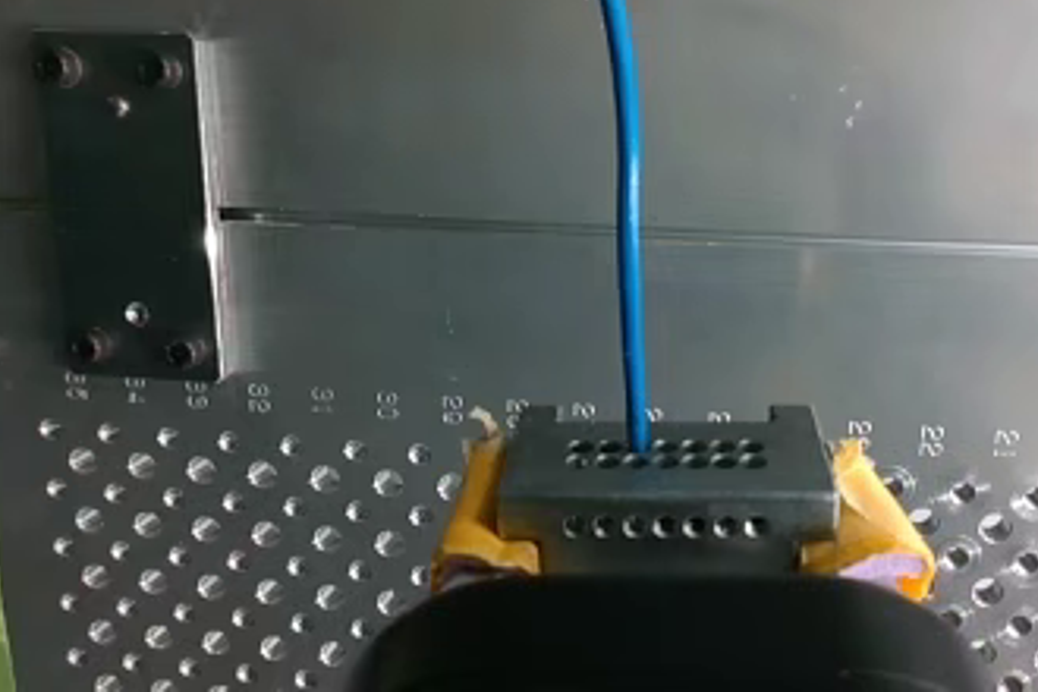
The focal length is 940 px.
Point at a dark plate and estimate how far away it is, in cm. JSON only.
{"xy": [127, 202], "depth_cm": 27.5}
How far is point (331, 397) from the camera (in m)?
0.286
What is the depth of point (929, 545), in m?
0.276
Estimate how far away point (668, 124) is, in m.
0.256
